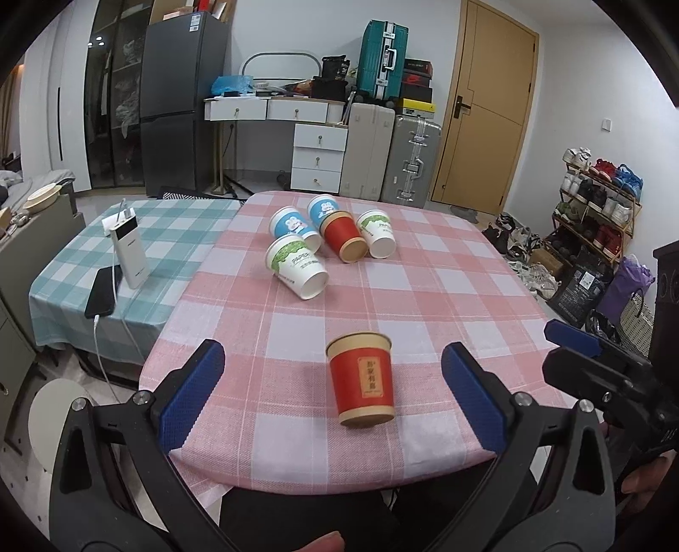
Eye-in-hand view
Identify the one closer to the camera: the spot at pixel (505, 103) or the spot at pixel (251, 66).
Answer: The spot at pixel (251, 66) is closest.
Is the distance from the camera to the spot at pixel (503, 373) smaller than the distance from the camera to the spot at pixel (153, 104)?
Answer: yes
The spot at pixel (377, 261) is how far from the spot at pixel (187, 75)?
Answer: ~1.78 meters
